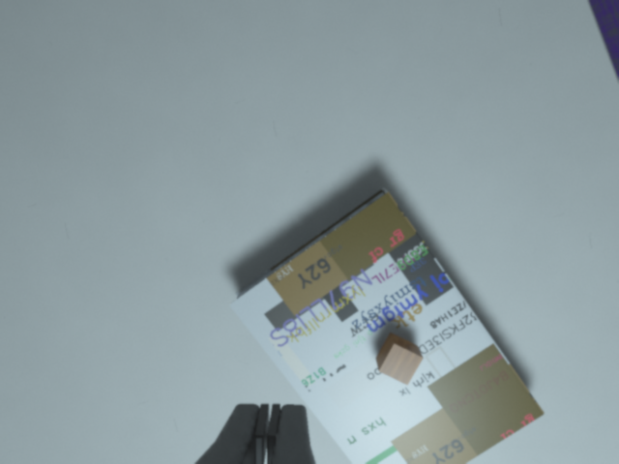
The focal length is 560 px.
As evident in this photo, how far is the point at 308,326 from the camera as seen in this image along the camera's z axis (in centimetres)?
37.0

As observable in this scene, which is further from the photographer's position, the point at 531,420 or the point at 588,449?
the point at 588,449

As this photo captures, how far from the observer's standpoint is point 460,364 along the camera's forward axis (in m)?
0.373

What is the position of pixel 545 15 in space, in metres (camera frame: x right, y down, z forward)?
(0.152, -0.140, 0.359)

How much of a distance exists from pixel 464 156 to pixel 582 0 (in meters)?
0.122

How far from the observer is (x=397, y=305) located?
36.7 cm

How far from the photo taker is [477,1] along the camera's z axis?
35.8 centimetres

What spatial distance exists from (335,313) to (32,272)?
0.218 metres

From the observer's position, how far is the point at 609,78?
365 millimetres

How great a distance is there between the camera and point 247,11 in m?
0.362

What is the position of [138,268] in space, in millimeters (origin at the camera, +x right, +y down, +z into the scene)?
(-121, 26, 394)

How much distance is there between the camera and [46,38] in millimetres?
367

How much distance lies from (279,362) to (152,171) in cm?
15.6

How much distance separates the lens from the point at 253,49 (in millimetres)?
366

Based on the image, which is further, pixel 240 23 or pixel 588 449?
pixel 588 449

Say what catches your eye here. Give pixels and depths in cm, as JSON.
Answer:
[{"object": "book", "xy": [349, 326], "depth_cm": 37.0}, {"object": "block", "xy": [398, 359], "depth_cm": 35.1}]

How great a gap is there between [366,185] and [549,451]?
0.242 m
